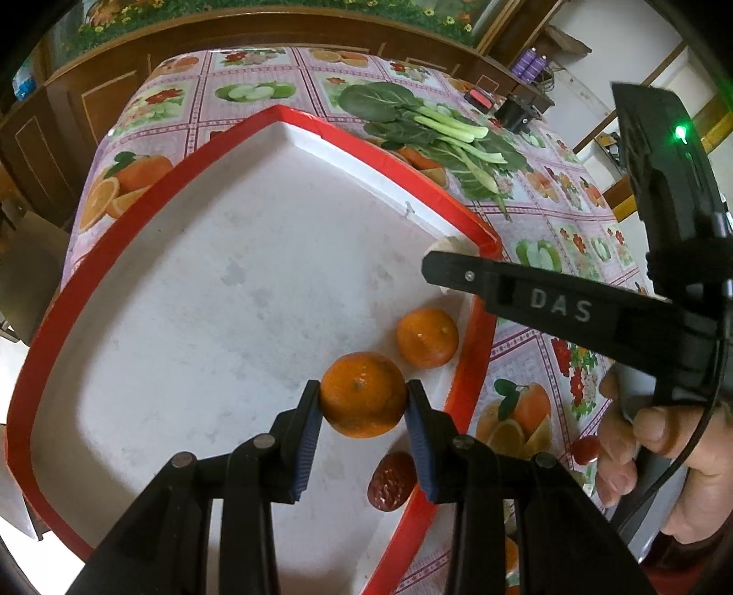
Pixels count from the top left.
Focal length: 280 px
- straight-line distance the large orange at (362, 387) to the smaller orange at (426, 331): 5 centimeters
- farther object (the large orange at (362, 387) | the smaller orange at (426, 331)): The smaller orange
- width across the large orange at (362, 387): 3 centimeters
